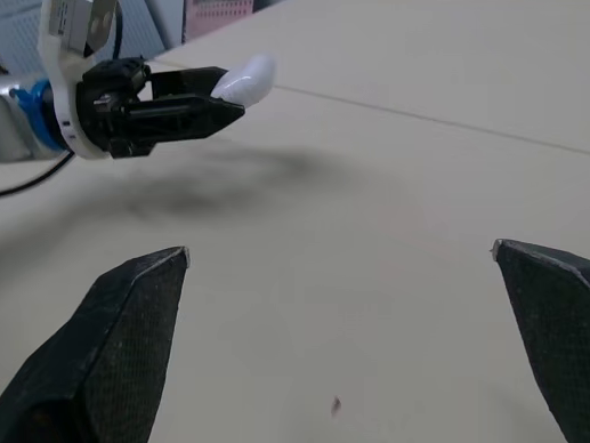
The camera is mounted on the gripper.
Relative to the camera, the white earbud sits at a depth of 28.4 centimeters.
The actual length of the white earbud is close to 4.2 centimeters.
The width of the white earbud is 2.6 centimeters.
